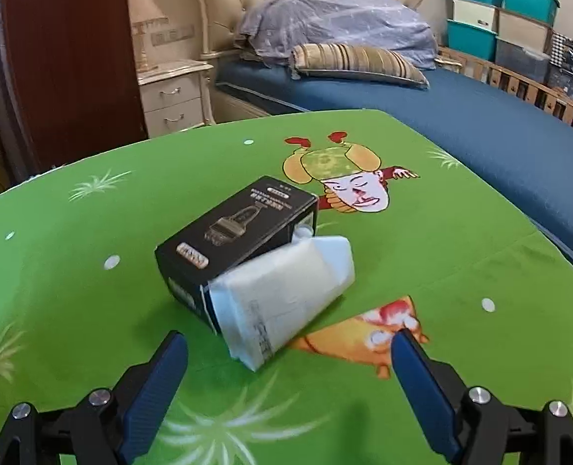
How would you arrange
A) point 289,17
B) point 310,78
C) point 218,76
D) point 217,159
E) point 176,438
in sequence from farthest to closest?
point 218,76 > point 289,17 > point 310,78 > point 217,159 > point 176,438

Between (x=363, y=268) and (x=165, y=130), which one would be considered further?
(x=165, y=130)

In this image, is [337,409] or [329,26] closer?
[337,409]

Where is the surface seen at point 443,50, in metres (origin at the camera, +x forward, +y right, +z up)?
(2.538, 1.651, 1.981)

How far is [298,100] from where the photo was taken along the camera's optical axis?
108.4 centimetres

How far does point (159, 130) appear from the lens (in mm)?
1363

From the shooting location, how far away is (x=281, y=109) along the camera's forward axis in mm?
1189

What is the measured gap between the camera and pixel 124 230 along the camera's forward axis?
204 mm

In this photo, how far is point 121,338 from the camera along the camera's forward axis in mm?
137

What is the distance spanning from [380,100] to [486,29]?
2.558 metres

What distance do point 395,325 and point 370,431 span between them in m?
0.057

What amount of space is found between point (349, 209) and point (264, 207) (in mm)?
86

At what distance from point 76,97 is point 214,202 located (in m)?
0.509

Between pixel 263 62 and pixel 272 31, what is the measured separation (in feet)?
0.567

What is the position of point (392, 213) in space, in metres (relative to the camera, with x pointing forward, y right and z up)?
(0.215, 0.077, 0.015)

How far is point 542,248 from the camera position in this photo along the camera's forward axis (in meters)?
0.186

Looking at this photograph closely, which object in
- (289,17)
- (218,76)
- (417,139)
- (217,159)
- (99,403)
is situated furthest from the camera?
(218,76)

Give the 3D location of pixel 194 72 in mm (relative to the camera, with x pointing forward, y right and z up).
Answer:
(1321, -452, 796)

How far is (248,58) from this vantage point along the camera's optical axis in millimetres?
1422

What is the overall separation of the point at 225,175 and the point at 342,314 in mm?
160

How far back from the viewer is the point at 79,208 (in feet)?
0.756

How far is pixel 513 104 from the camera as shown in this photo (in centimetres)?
117.6

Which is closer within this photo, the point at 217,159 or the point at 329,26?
the point at 217,159
